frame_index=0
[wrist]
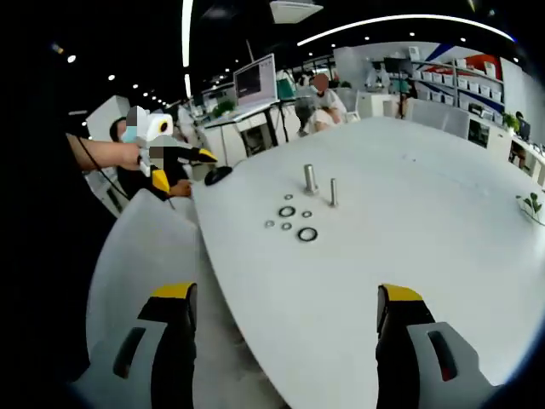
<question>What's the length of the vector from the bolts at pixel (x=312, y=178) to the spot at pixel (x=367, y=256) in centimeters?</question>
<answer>19.5</answer>
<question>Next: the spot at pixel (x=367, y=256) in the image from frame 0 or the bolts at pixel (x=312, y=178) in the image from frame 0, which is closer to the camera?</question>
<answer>spot at pixel (x=367, y=256) in the image from frame 0</answer>
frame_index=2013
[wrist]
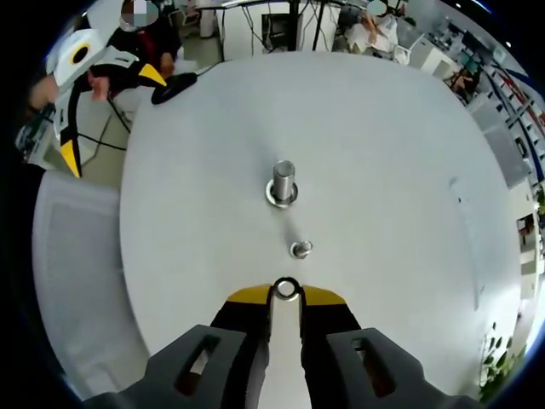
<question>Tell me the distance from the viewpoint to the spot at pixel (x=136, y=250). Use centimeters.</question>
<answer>18.9</answer>
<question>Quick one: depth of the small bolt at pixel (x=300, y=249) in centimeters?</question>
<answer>19.2</answer>
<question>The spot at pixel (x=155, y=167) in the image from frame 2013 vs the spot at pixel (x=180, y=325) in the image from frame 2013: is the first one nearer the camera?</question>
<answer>No</answer>
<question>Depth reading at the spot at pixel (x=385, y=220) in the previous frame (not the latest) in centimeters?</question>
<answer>28.3</answer>
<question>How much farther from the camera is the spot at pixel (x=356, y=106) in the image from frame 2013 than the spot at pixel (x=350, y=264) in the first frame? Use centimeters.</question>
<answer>3.6</answer>
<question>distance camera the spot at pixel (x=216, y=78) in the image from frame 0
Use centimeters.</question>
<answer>373.7</answer>
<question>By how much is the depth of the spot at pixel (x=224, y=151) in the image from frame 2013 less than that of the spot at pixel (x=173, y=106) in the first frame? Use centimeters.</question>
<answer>337.9</answer>
